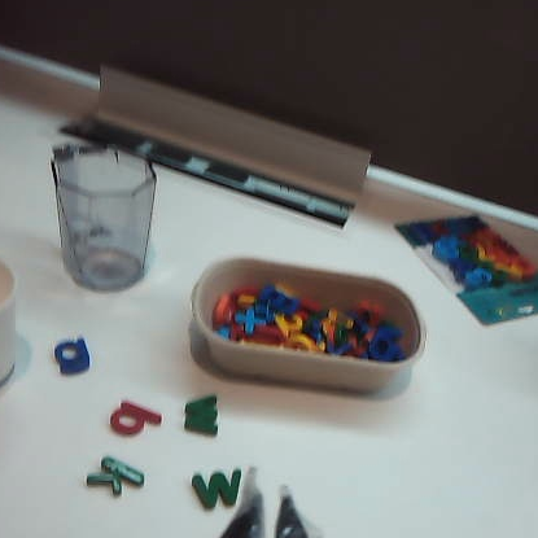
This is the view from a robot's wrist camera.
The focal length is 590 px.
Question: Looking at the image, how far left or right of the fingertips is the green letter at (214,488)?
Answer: 6.7 cm to the left

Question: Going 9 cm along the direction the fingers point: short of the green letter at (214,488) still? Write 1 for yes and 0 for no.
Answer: 1

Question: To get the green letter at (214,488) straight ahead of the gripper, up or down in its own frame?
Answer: down

